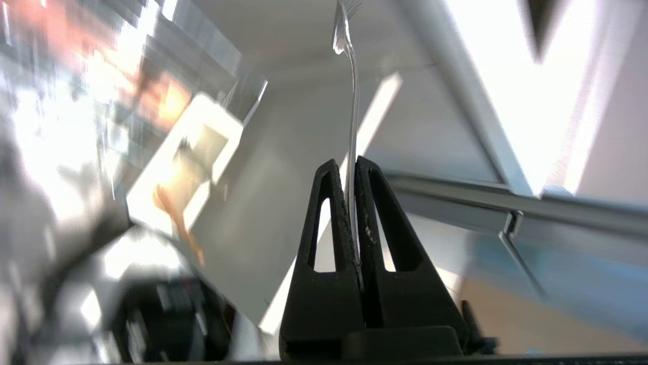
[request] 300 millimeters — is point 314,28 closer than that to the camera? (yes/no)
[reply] No.
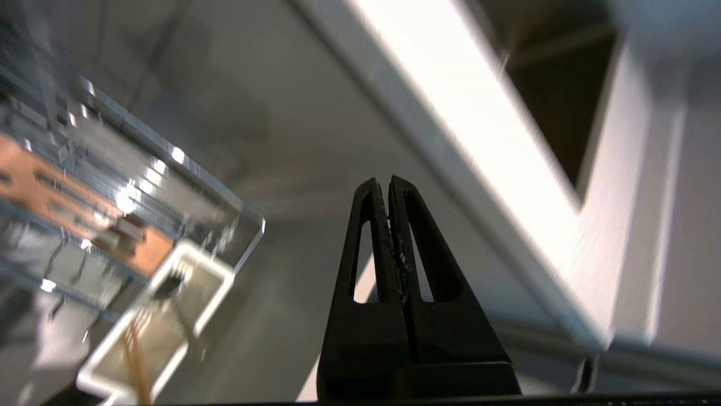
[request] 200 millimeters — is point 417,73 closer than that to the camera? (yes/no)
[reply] No.
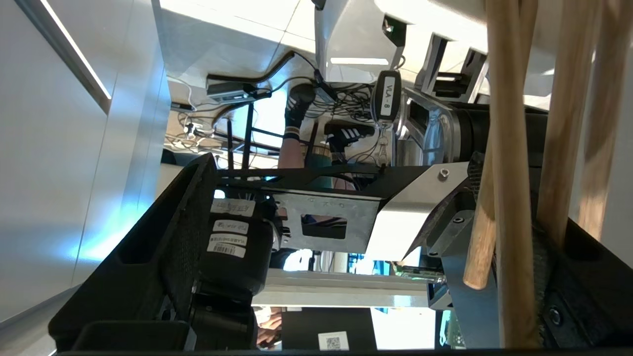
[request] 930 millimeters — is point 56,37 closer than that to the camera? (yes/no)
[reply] Yes.
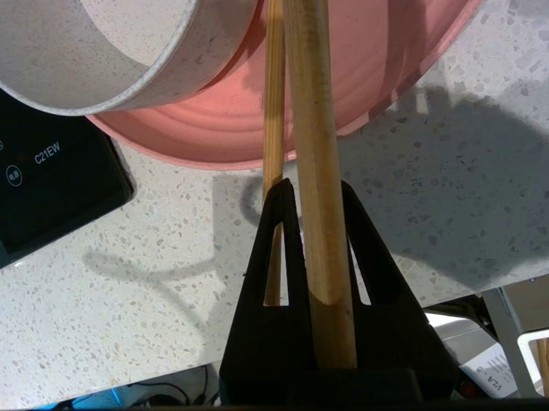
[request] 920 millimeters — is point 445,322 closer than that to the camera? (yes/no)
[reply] Yes.
